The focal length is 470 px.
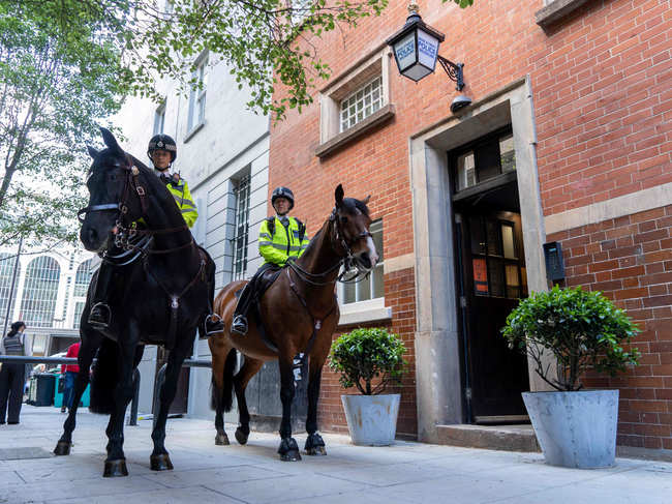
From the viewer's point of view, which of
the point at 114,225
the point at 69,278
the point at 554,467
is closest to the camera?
the point at 114,225

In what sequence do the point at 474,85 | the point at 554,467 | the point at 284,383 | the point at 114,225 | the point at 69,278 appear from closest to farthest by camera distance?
the point at 114,225 → the point at 554,467 → the point at 284,383 → the point at 474,85 → the point at 69,278

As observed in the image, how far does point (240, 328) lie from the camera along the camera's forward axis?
16.2 feet

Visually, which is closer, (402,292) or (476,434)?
(476,434)

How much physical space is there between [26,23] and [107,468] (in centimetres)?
1393

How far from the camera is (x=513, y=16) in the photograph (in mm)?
5980

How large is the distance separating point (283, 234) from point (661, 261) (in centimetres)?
375

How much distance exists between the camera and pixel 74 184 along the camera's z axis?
15195 mm

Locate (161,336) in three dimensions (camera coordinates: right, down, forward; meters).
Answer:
(-1.43, 0.70, 3.88)

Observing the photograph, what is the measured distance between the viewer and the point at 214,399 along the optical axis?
6.18m

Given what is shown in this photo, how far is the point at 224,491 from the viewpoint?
2904 mm

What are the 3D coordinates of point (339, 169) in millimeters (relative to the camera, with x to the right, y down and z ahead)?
(65, -1492, 8508)

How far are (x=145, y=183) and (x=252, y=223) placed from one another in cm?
727

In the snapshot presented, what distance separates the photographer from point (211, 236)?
512 inches

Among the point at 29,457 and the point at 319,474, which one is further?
the point at 29,457

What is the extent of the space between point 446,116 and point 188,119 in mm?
11424

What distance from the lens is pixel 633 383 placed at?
4.19 metres

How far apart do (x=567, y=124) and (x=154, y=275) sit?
4483 mm

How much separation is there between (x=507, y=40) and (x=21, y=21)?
472 inches

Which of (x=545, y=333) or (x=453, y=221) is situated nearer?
(x=545, y=333)

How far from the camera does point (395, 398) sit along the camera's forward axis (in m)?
5.64

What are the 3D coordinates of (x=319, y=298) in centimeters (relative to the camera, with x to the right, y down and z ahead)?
(-16, 45, 456)

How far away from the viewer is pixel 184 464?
3.96 m
